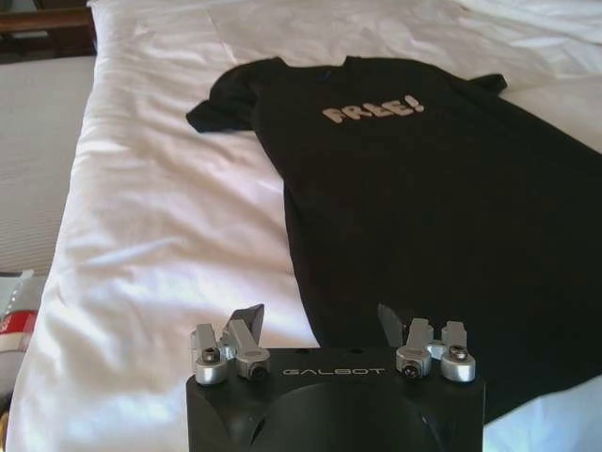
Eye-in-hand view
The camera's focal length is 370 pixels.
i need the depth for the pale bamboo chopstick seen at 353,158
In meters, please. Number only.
no pale bamboo chopstick in view
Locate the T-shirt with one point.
422,208
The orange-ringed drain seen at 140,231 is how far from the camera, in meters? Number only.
not in the image
